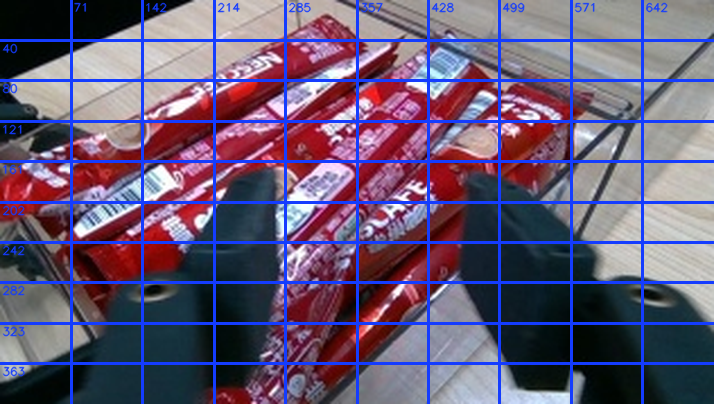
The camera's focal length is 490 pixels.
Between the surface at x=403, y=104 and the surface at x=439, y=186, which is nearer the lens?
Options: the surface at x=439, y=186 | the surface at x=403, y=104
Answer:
the surface at x=439, y=186
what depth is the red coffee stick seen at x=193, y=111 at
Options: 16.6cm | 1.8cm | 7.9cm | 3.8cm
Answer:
16.6cm
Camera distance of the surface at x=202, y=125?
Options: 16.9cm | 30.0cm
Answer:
16.9cm
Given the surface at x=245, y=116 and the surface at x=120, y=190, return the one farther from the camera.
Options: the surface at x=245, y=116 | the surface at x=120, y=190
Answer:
the surface at x=245, y=116
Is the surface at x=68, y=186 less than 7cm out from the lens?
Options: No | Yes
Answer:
No
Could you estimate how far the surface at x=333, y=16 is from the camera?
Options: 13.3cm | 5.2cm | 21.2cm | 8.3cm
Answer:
21.2cm
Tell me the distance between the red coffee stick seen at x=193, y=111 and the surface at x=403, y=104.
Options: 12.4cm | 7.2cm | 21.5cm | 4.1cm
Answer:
7.2cm
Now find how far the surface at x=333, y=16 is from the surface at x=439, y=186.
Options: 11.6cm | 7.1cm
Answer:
11.6cm
